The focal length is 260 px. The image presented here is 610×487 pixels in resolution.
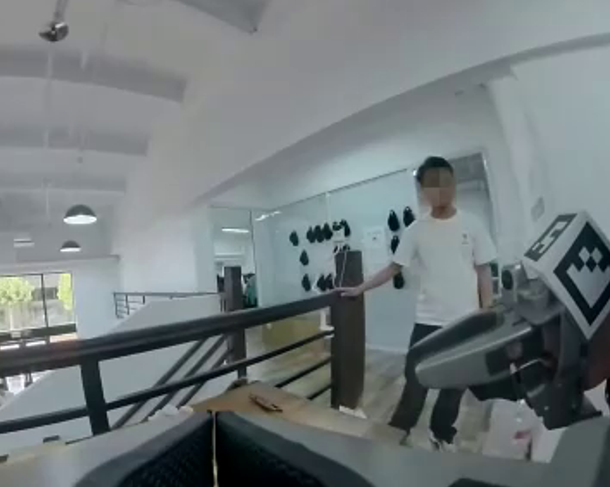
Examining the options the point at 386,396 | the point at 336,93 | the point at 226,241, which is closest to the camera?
the point at 336,93

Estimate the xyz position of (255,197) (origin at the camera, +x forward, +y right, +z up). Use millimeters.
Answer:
(4439, -802, 805)

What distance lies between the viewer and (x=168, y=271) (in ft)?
12.889

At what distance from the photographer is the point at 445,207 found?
1437mm

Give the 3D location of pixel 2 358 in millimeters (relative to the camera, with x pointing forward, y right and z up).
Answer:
(327, -762, -285)

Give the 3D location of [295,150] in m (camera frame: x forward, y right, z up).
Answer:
(2.341, -0.058, 0.820)

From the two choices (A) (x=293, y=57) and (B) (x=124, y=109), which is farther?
(B) (x=124, y=109)

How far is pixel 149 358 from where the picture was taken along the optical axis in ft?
6.111

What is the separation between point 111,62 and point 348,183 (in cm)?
348.7

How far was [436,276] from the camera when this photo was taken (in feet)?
4.695

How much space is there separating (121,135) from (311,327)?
439.1 cm

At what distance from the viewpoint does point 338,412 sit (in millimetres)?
736

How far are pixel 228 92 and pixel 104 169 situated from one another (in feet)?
10.988

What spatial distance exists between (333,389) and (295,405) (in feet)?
3.112

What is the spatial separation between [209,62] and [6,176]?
4174 mm

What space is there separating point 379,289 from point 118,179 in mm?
5428

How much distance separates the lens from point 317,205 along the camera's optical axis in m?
4.341

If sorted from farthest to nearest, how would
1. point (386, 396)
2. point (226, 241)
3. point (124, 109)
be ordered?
point (226, 241) > point (124, 109) > point (386, 396)

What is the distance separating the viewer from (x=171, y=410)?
0.549 m

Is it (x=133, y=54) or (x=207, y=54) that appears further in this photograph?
(x=207, y=54)

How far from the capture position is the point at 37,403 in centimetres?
103.7

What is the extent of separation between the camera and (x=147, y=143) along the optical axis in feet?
13.103

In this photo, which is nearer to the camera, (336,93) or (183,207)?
(336,93)
